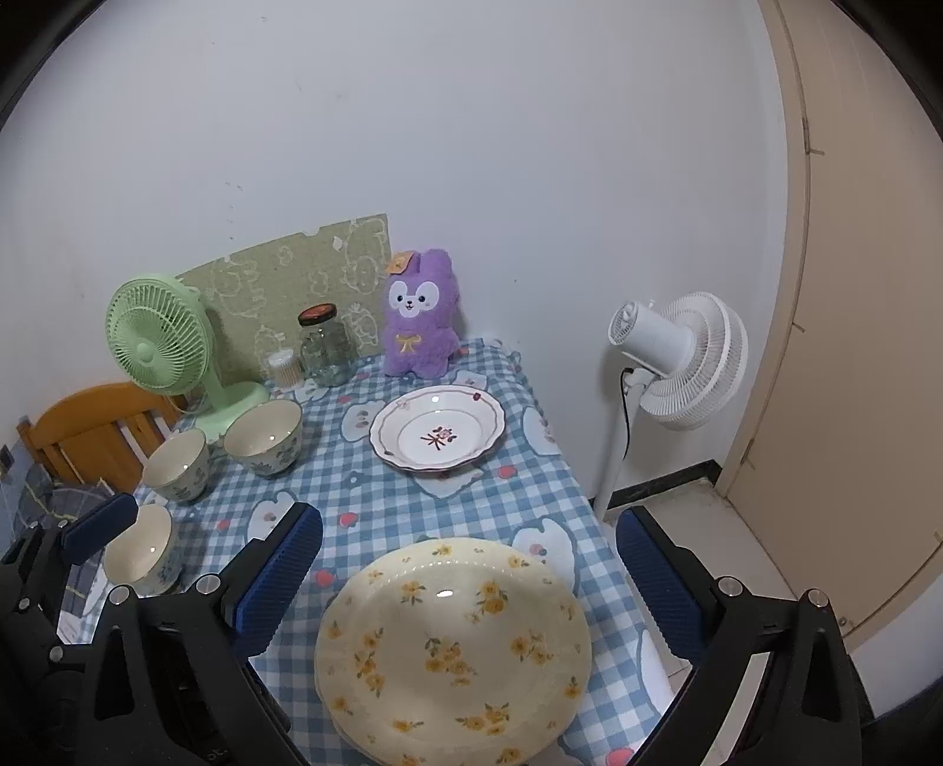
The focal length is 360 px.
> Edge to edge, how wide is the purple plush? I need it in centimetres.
About 11 centimetres.
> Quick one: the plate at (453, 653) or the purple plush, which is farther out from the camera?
The purple plush is the more distant one.
